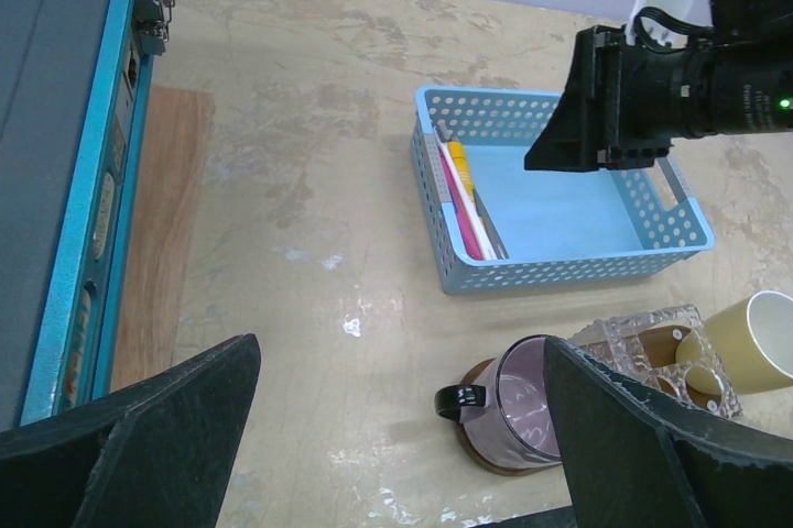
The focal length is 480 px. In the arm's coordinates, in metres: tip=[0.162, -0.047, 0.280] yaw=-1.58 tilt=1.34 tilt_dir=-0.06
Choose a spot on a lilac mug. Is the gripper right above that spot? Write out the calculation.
Lilac mug: at (497, 406)
Where the gripper would land: (331, 455)
Gap right in the image ≈ 0.099 m
Gap up in the image ≈ 0.021 m
Image right, in the arm's axes = (cos(yaw), sin(yaw)) = (cos(-1.58), sin(-1.58)) = (-0.009, -1.000)
Image up, in the arm's axes = (-sin(yaw), cos(yaw)) = (1.000, -0.009)
Move = gap right * image right + gap up * image up = 0.099 * (-0.009, -1.000) + 0.021 * (1.000, -0.009) = (0.020, -0.099) m
New position = tip + move = (0.162, -0.047) + (0.020, -0.099) = (0.182, -0.146) m
Length of the move = sqrt(0.020^2 + (-0.099)^2) = 0.101 m
Lined up (within 0.02 m)? 0.101 >= 0.02, so no
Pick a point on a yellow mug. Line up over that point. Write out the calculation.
Yellow mug: at (792, 356)
Where the gripper would land: (331, 455)
Gap right in the image ≈ 0.393 m
Gap up in the image ≈ 0.083 m
Image right, in the arm's axes = (cos(yaw), sin(yaw)) = (cos(-1.58), sin(-1.58)) = (-0.009, -1.000)
Image up, in the arm's axes = (-sin(yaw), cos(yaw)) = (1.000, -0.009)
Move = gap right * image right + gap up * image up = 0.393 * (-0.009, -1.000) + 0.083 * (1.000, -0.009) = (0.079, -0.394) m
New position = tip + move = (0.162, -0.047) + (0.079, -0.394) = (0.241, -0.441) m
Length of the move = sqrt(0.079^2 + (-0.394)^2) = 0.402 m
Lined up before the move (within 0.02 m)? 0.402 >= 0.02, so no
